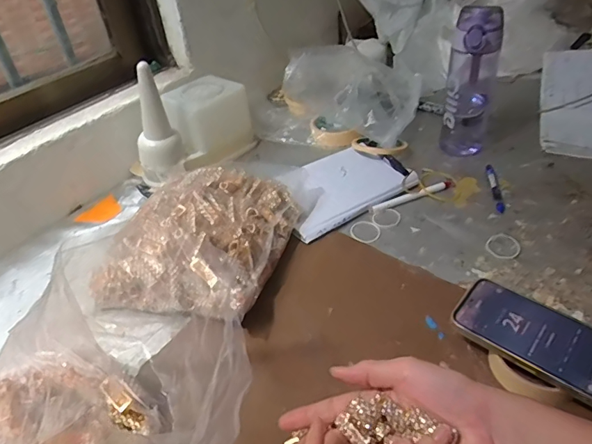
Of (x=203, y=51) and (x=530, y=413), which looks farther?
(x=203, y=51)

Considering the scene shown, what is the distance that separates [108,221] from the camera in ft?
2.259

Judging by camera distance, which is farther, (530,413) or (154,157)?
(154,157)

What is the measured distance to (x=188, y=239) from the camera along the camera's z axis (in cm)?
51.4

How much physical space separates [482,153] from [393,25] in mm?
401

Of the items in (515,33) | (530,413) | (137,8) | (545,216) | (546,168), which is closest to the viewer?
(530,413)

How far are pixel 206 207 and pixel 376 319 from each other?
0.240 metres

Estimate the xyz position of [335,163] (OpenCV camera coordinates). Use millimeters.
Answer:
(64, -94, 740)

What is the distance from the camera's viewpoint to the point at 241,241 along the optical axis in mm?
525

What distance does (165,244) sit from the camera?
0.512 m

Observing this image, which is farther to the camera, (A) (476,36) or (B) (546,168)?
(B) (546,168)

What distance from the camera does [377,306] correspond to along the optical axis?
0.522m

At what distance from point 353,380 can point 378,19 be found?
3.000ft

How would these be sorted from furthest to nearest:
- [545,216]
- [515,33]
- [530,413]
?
[515,33]
[545,216]
[530,413]

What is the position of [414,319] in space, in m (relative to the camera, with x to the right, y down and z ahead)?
(0.129, 0.106, 0.500)

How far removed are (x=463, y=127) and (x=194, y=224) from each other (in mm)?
533

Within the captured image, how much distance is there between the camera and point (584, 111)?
2.585ft

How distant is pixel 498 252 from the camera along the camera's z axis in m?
0.569

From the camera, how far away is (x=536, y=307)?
0.452 meters

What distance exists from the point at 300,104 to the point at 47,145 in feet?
1.445

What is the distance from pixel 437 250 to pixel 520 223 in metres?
0.125

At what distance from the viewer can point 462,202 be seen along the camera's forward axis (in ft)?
2.146

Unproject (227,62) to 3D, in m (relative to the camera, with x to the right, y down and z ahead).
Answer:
(-0.134, -0.309, 0.888)
